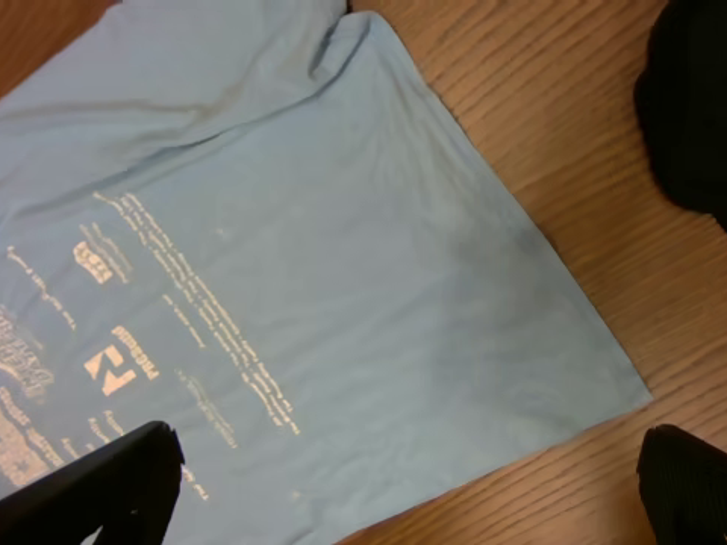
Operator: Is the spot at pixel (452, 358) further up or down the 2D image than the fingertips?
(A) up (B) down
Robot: (A)
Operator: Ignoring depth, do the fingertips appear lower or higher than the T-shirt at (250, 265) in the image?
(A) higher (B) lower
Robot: (B)
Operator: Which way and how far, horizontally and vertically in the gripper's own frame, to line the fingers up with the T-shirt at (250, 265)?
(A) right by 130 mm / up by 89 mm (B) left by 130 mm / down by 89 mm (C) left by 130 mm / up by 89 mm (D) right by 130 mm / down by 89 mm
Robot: (B)
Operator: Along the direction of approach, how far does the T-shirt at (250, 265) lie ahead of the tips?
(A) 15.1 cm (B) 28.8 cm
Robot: (B)
